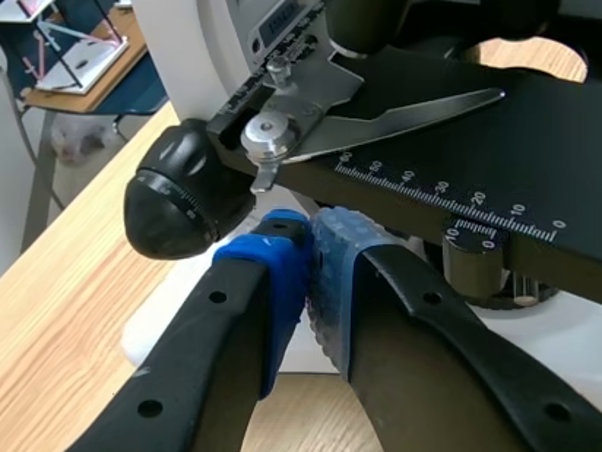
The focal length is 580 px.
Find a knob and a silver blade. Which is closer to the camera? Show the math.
Knob: at (184, 198), depth: about 24.4 cm
Silver blade: at (336, 135), depth: about 17.0 cm
Compare the depths: 17.0 < 24.4
Closer to the camera: silver blade
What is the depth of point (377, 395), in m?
0.108
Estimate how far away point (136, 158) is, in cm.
50.0
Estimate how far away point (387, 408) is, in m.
0.104
